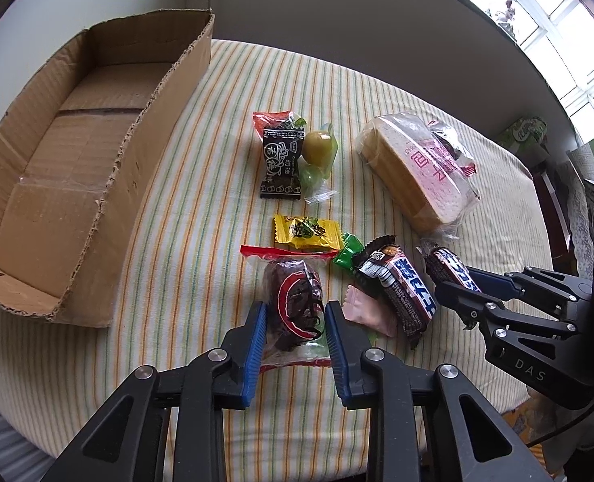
In terms of depth, which comes first from the camera: the spot at pixel 336,296 or the crinkly date pack located at 295,298?
A. the spot at pixel 336,296
B. the crinkly date pack located at 295,298
B
I'd like to know which is nearer the camera: the spot at pixel 153,252 or the spot at pixel 326,63.
A. the spot at pixel 153,252
B. the spot at pixel 326,63
A
From the camera, how far is the box located at 99,145?
A. 23.7 cm
B. 14.0 cm
B
So how far away from us is the spot at pixel 276,192 in this picture?
A. 16.7 cm
B. 29.6 cm
C. 9.4 cm
D. 5.3 cm
A
